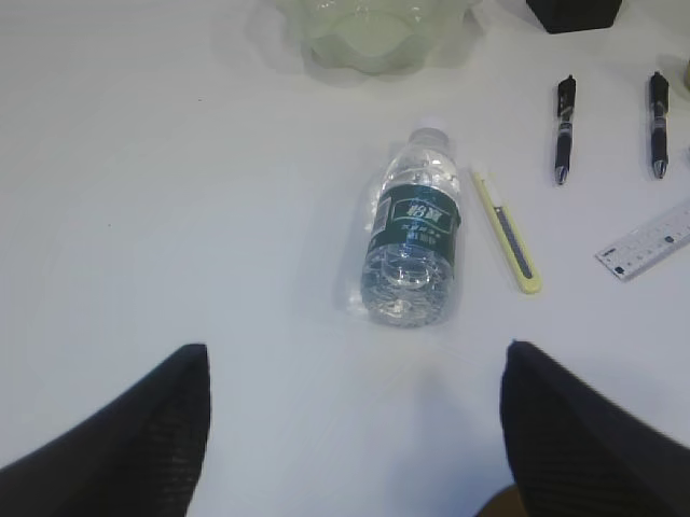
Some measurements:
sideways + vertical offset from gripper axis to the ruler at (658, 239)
right: 9.3 in, down: 2.9 in
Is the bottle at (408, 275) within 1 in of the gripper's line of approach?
no
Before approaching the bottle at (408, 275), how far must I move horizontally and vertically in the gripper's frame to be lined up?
right: 1.4 in, down: 2.7 in
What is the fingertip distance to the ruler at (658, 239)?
14.8 in
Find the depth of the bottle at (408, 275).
13.2 in
